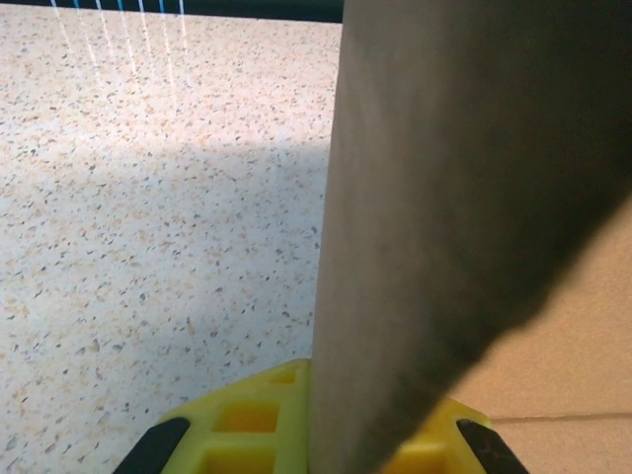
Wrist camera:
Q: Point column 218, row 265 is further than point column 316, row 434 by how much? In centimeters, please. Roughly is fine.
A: 14 cm.
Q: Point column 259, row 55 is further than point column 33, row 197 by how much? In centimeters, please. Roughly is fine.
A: 13 cm.
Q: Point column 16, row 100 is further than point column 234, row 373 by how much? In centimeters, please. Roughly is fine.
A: 8 cm.
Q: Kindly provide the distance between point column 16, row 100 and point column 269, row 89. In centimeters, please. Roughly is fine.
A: 17 cm.
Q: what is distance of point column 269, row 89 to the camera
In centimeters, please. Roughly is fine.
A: 31 cm.
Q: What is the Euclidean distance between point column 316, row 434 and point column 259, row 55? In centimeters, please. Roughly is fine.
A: 34 cm.
